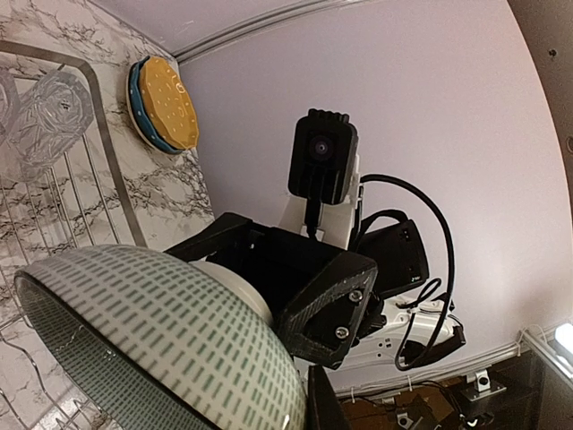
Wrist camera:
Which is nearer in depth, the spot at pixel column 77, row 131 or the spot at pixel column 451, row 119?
It's the spot at pixel column 77, row 131.
